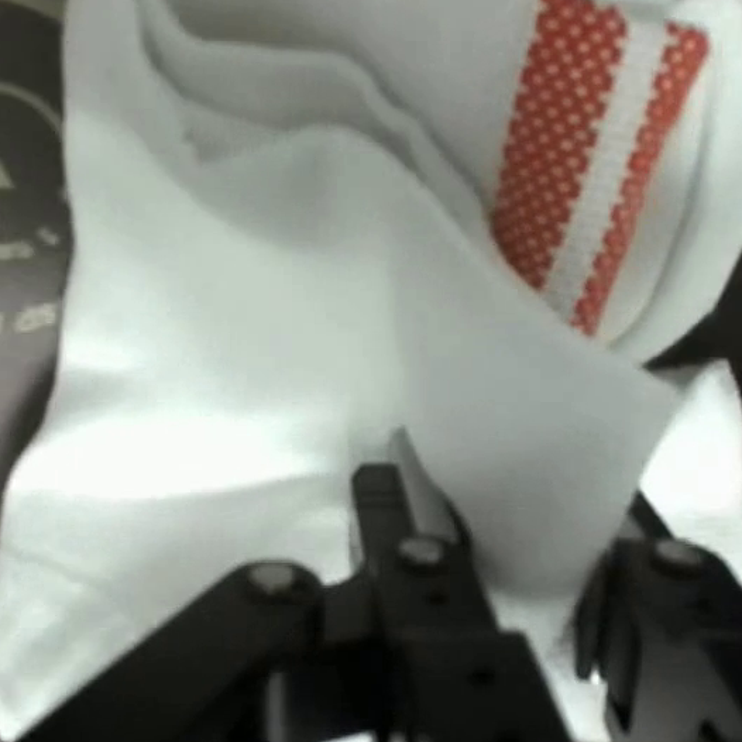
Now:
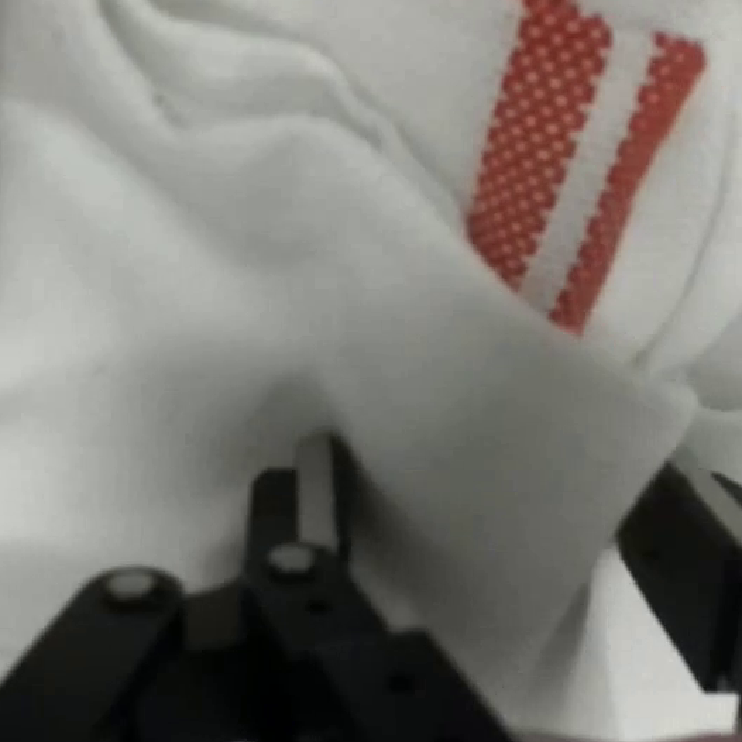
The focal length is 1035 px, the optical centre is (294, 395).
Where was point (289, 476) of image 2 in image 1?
moved
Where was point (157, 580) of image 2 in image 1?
on the gripper
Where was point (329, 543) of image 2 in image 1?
on the gripper
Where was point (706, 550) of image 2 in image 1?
on the gripper
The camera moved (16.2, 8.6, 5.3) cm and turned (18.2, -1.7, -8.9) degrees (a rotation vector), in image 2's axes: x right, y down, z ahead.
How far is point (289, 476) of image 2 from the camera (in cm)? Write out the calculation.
Same point in image 1: it moved, so can't triangulate
Depth ≈ 15.6 cm
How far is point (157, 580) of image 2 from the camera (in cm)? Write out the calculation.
Same point in image 1: it moves with the camera, so can't triangulate
Depth ≈ 11.7 cm
